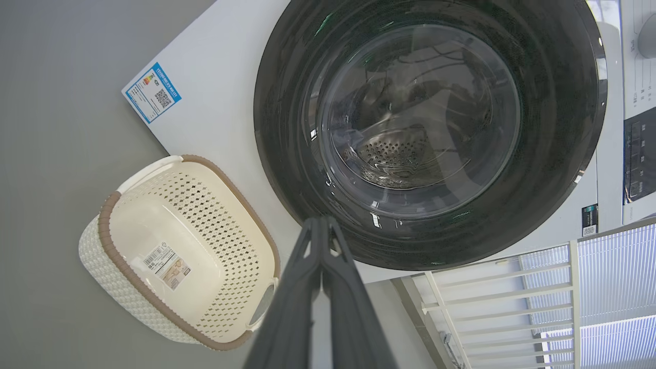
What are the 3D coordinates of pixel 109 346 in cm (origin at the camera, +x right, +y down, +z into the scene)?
(-29.4, 22.9, 32.6)

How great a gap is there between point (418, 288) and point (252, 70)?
179.1cm

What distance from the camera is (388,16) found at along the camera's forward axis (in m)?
0.302

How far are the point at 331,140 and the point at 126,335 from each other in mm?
418

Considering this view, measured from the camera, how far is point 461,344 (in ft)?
5.357

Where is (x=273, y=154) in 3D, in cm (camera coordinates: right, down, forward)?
(-8.2, -3.9, 39.3)

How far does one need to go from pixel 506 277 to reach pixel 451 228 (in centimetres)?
127.5

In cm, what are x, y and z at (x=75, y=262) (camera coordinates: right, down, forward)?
(-34.0, 11.2, 32.6)

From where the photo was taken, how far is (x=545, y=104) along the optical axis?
0.298m

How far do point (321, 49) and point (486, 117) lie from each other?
24.7 centimetres

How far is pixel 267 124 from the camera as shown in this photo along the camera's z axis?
372 millimetres

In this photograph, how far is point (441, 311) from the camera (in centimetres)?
161.9

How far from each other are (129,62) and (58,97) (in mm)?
166

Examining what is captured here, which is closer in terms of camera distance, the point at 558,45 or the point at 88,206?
the point at 558,45

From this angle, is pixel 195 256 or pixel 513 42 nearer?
pixel 513 42

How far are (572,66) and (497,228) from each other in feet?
0.751

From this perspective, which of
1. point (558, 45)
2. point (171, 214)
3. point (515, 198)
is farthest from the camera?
point (171, 214)

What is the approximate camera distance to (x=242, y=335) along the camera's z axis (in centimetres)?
36.8

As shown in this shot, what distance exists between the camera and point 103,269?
28.3cm

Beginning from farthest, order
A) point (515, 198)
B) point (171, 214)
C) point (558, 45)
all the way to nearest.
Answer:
point (171, 214), point (515, 198), point (558, 45)

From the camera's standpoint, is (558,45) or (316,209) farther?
(316,209)

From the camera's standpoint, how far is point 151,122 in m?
0.456

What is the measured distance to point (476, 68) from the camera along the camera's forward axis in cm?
32.3
